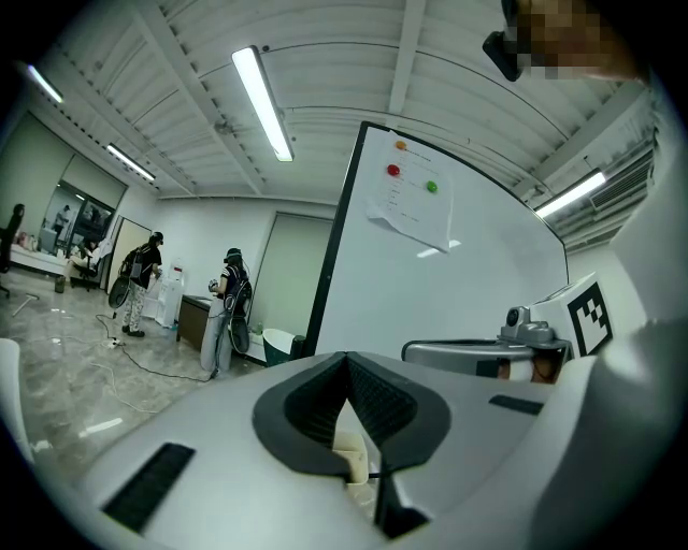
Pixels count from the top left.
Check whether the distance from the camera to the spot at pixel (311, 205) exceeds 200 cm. yes
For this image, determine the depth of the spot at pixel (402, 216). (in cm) 31.9
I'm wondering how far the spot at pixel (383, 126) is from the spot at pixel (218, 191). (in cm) 369.6
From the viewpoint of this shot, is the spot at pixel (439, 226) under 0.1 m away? no
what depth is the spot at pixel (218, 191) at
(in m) 2.602
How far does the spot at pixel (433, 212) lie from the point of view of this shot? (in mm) 332
